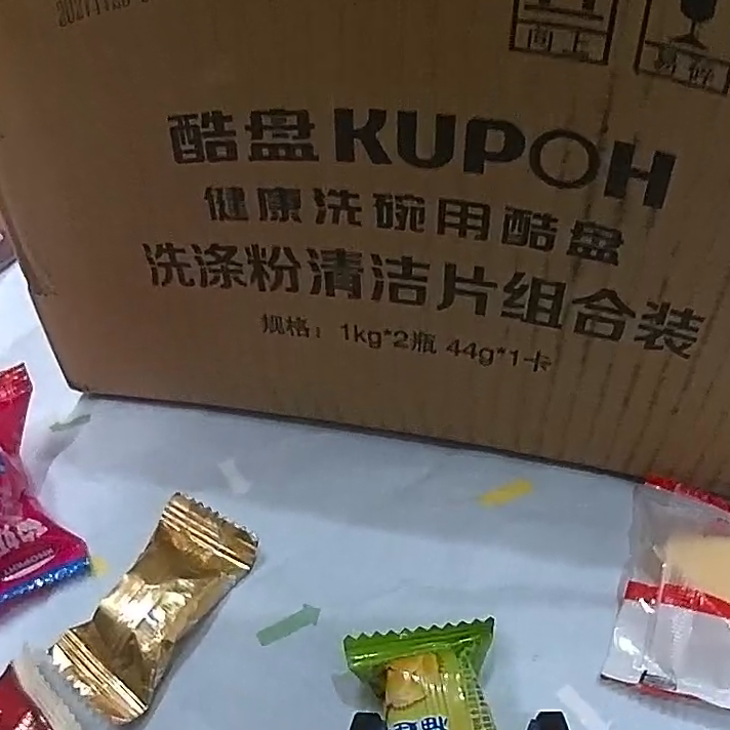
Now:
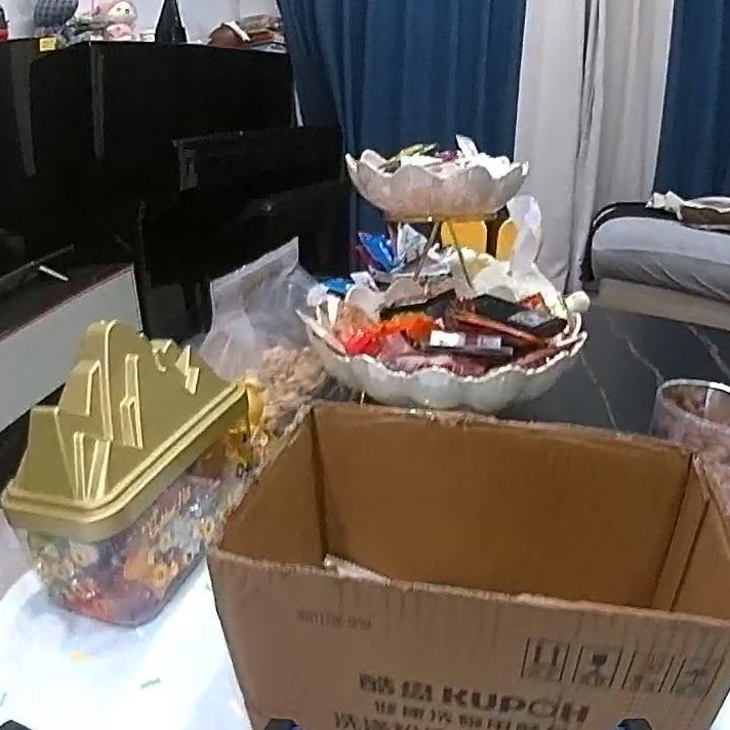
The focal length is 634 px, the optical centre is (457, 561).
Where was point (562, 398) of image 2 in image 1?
hidden
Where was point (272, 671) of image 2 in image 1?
[38, 175]
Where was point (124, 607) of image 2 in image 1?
out of view
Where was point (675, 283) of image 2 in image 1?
hidden
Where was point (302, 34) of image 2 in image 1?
out of view
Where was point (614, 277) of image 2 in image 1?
hidden
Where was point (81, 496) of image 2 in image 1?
out of view
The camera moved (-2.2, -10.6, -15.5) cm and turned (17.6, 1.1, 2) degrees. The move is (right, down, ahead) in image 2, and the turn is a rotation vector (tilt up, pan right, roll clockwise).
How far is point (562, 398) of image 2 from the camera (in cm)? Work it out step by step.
Match in image 1: hidden, so can't triangulate
Depth by eye: about 73.3 cm
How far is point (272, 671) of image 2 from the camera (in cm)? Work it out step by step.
Match in image 1: (38, 175)
Lens distortion: too large to triangulate
Depth by eye: about 28.5 cm
